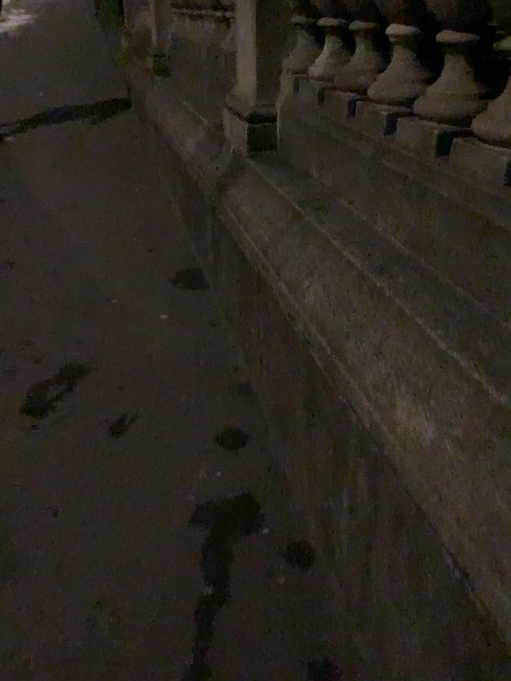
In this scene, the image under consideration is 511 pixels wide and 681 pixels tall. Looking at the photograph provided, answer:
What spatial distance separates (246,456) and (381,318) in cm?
83

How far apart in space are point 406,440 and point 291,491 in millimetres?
771

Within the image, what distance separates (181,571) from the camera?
5.39 ft

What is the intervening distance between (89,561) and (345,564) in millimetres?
656

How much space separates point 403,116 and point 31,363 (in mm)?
1597

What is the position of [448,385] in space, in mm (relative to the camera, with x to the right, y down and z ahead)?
(300, 70, 1066)

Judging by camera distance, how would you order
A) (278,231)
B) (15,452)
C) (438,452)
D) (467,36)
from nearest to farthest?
(438,452)
(467,36)
(278,231)
(15,452)

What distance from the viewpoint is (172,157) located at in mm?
3916

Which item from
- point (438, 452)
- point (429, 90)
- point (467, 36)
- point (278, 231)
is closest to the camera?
point (438, 452)

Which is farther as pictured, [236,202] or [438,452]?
[236,202]

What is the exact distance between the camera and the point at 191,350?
2517mm

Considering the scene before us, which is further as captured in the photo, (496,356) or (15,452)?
(15,452)

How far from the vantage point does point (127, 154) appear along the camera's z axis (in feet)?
15.5

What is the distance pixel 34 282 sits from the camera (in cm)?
308

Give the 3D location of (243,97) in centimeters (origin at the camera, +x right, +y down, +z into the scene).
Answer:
(-4, -87, 239)

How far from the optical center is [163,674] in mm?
1420

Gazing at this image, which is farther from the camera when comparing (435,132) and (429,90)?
(429,90)

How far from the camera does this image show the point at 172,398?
2258 millimetres

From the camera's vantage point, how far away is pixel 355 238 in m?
1.60

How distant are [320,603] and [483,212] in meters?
0.90

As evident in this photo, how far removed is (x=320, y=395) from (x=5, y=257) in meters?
2.36

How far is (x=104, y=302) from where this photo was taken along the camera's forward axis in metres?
2.87

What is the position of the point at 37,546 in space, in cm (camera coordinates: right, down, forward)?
(-55, 52, 173)
